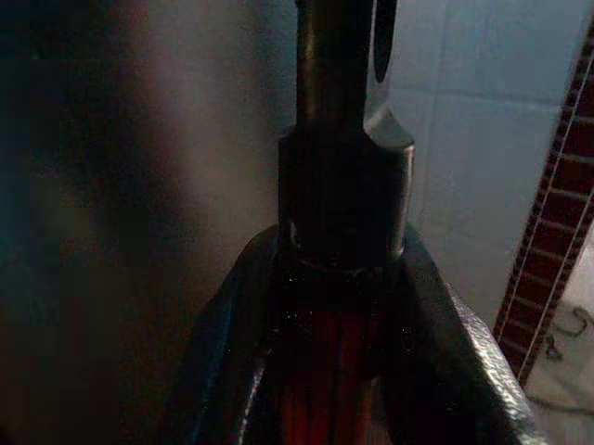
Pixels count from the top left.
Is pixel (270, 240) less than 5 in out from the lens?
Yes
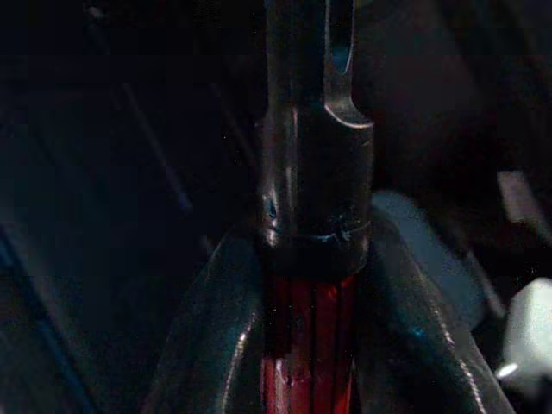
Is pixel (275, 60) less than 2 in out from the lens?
No
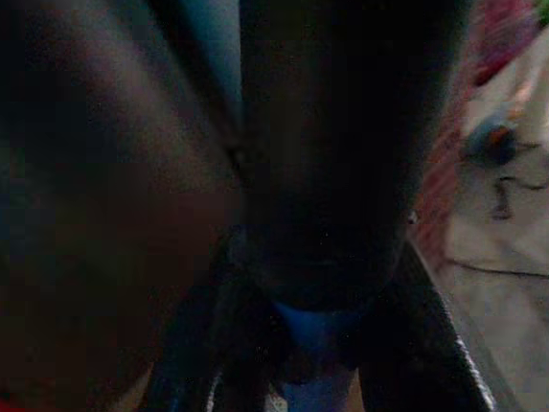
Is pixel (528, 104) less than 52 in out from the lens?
Yes
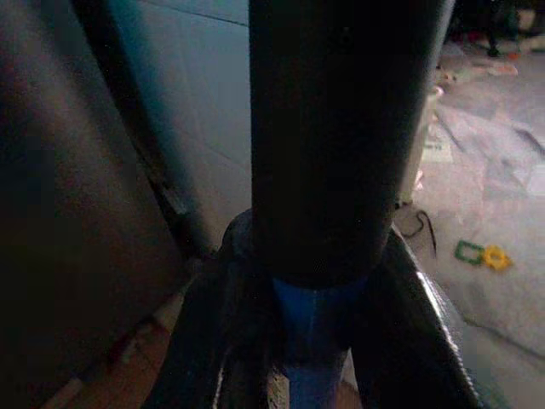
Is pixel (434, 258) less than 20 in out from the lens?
No
